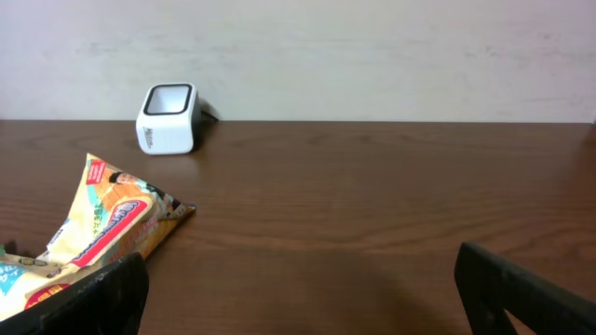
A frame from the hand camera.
Q1. Between the point at (x=225, y=166) and the point at (x=453, y=216), what's the distance?
A: 130.0 centimetres B: 31.8 centimetres C: 50.8 centimetres D: 81.3 centimetres
A1. B

Q2. From the camera's point of view, which is nearer: the point at (x=318, y=269) or the point at (x=182, y=158)?
A: the point at (x=318, y=269) B: the point at (x=182, y=158)
A2. A

Q3. Could you check which is nearer to the camera, the point at (x=453, y=216) or the white barcode scanner near (x=169, y=117)?
A: the white barcode scanner near (x=169, y=117) B: the point at (x=453, y=216)
A3. B

Q4. Q: distance between the point at (x=404, y=54) and the white barcode scanner near (x=169, y=117)?
A: 84.0 centimetres B: 41.1 centimetres
A4. B

Q5. What's nearer the camera in this picture, the point at (x=455, y=194) or the point at (x=404, y=54)?
A: the point at (x=404, y=54) B: the point at (x=455, y=194)
A5. B

Q6. Check the photo: how much farther is the point at (x=145, y=74) than the point at (x=225, y=166)?
A: 17.1 centimetres B: 10.9 centimetres
A6. B

